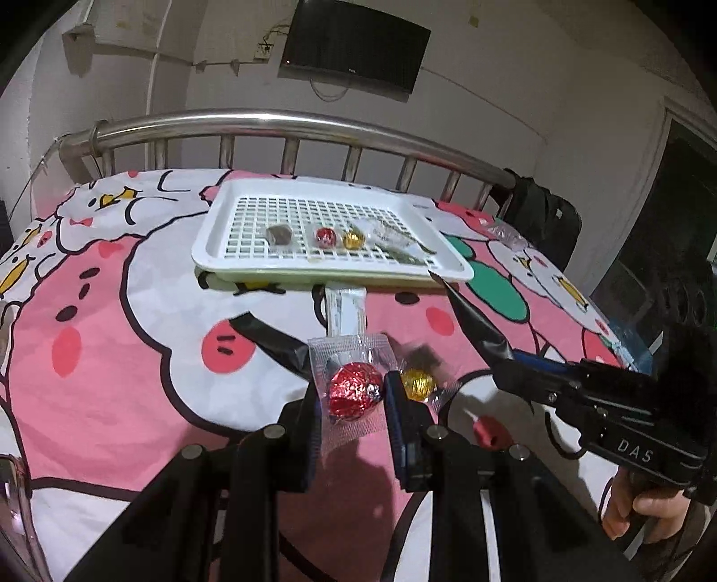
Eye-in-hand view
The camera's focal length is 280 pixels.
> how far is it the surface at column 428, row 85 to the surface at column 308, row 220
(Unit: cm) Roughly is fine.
Looks like 158 centimeters.
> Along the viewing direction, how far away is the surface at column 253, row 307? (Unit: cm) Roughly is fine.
Close to 23 centimeters.
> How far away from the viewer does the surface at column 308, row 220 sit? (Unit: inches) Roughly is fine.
Close to 14 inches.
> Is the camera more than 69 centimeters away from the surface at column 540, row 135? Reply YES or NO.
YES
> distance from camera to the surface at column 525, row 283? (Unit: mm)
The depth is 432 millimeters.
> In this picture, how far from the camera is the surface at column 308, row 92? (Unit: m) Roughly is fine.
I'd say 1.13 meters.
